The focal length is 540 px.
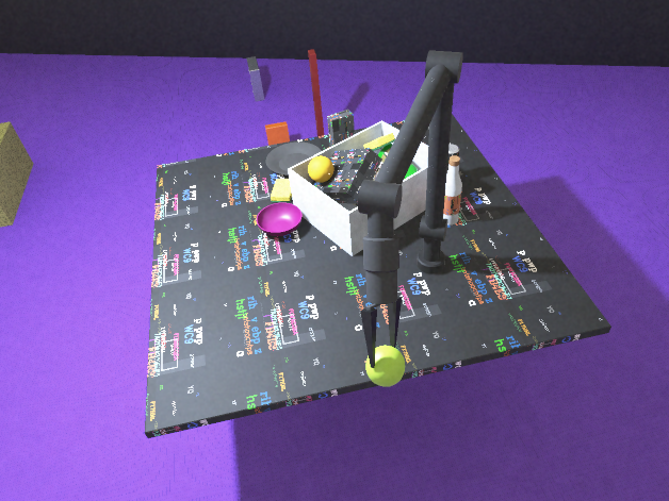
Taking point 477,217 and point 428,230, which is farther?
point 477,217

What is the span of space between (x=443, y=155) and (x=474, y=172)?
0.647m

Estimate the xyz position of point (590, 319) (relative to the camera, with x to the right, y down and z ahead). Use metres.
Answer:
(0.665, 0.179, 1.397)

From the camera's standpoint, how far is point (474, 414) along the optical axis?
1999mm

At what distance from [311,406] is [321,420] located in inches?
2.77

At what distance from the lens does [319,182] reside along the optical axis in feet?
5.731

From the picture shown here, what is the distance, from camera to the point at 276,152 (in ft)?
6.669

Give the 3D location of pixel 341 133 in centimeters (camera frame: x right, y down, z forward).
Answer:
(2.5, -42.5, 194.6)

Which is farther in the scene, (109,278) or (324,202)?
(109,278)

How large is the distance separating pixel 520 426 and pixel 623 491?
1.201 ft

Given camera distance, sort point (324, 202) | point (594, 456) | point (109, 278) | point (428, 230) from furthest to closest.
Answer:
1. point (109, 278)
2. point (594, 456)
3. point (324, 202)
4. point (428, 230)

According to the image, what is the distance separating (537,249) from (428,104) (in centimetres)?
73.1

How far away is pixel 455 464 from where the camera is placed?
73.65 inches

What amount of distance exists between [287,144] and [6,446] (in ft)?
5.162

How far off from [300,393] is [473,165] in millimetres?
1060

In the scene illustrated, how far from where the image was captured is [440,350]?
136.3cm

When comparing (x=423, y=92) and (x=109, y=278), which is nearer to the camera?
(x=423, y=92)

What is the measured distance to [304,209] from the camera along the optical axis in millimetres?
1736

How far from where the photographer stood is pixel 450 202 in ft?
5.360

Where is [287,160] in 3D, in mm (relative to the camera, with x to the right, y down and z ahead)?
(-178, -340, 2015)

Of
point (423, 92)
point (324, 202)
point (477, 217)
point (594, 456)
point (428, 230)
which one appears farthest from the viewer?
point (594, 456)

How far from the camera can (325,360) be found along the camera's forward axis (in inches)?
53.83

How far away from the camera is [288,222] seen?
1755mm
